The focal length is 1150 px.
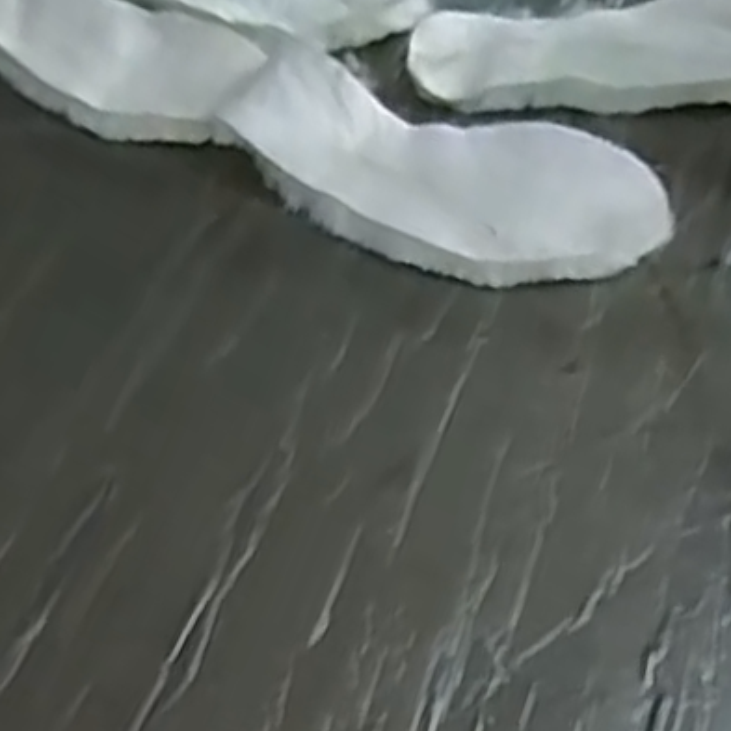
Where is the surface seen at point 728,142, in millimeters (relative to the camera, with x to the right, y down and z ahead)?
(191, -118, 599)

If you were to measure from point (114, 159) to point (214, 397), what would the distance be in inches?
6.89

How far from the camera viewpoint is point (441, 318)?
0.547 m

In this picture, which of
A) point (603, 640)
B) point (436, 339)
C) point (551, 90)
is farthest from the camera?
point (551, 90)

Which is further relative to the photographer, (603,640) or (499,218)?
(499,218)

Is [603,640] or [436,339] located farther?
[436,339]

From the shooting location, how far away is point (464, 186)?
22.52 inches

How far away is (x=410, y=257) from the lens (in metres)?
0.559

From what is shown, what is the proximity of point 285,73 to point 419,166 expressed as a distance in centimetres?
8.5

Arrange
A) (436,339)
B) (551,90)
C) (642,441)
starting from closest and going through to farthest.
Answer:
(642,441) → (436,339) → (551,90)

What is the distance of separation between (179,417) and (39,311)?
0.099 metres

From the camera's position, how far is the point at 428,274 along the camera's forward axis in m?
0.564

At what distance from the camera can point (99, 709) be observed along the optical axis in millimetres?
436

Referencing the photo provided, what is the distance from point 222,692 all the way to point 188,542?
2.74 inches

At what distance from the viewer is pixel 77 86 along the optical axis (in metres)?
0.649

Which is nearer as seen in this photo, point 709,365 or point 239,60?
point 709,365

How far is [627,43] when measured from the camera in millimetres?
629

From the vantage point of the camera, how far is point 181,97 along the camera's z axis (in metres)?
0.642

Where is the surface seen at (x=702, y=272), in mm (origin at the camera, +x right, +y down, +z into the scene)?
(163, -45, 546)

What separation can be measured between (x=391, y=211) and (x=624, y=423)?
159 millimetres

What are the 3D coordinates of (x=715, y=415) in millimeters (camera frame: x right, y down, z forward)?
(153, 22, 492)

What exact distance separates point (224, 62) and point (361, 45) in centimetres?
7.8

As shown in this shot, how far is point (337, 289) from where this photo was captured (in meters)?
0.564
